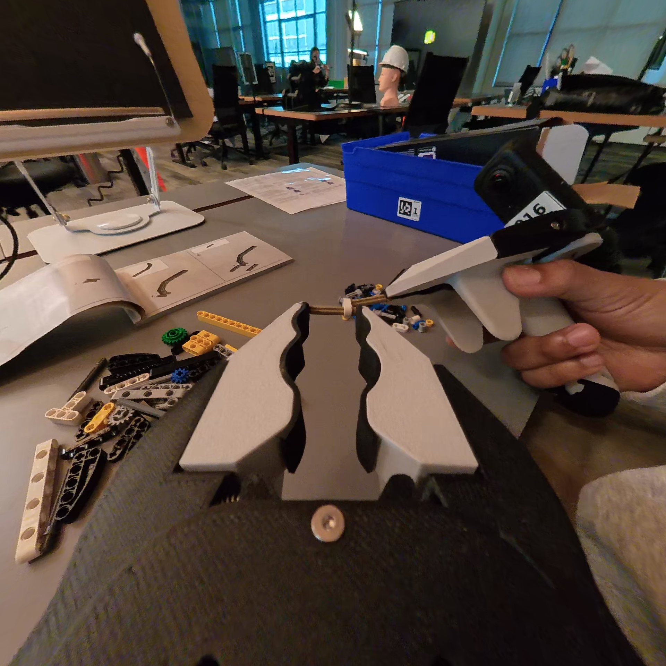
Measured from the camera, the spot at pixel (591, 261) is 19.4 cm away.
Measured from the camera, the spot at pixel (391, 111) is 220.1 cm away.
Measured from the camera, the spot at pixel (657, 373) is 16.6 cm away.
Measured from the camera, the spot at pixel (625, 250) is 166.8 cm away.
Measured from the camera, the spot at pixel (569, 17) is 434.7 cm away.
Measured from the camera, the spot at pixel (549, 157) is 34.7 cm away.
